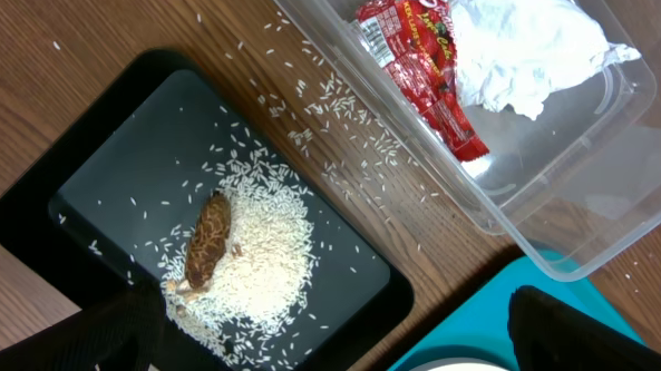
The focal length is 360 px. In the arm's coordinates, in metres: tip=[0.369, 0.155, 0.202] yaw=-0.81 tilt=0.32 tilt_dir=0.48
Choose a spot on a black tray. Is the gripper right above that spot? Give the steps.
Black tray: pixel (104, 165)
Going straight down, the gripper lands at: (315, 175)
Error right in the image: about -0.166 m
Error up in the image: about 0.008 m
Image right, in the arm's axes = (cos(yaw), sin(yaw)) = (cos(-0.81), sin(-0.81)) = (0.689, -0.724)
Image up, in the arm's axes = (-sin(yaw), cos(yaw)) = (0.724, 0.689)
Move = error right * image right + error up * image up = -0.166 * (0.689, -0.724) + 0.008 * (0.724, 0.689) = (-0.109, 0.126) m
Target = tip + move = (0.369, 0.155) + (-0.109, 0.126) = (0.260, 0.281) m
Distance to move = sqrt((-0.109)^2 + 0.126^2) = 0.167 m
Lined up (within 0.02 m)? 0.167 >= 0.02, so no
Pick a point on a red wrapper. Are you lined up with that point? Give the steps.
Red wrapper: pixel (406, 21)
Going straight down, the gripper lands at: (315, 175)
Error right in the image: about 0.059 m
Error up in the image: about 0.113 m
Image right, in the arm's axes = (cos(yaw), sin(yaw)) = (cos(-0.81), sin(-0.81)) = (0.689, -0.724)
Image up, in the arm's axes = (-sin(yaw), cos(yaw)) = (0.724, 0.689)
Move = error right * image right + error up * image up = 0.059 * (0.689, -0.724) + 0.113 * (0.724, 0.689) = (0.122, 0.035) m
Target = tip + move = (0.369, 0.155) + (0.122, 0.035) = (0.491, 0.190) m
Distance to move = sqrt(0.122^2 + 0.035^2) = 0.127 m
Lined up (within 0.02 m)? 0.127 >= 0.02, so no
